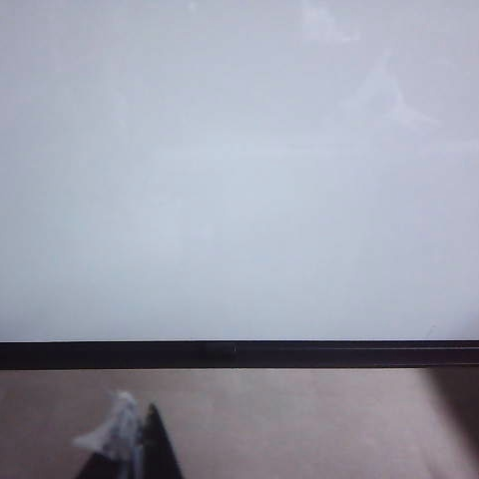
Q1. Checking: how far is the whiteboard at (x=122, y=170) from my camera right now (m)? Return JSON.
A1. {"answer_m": 0.400}

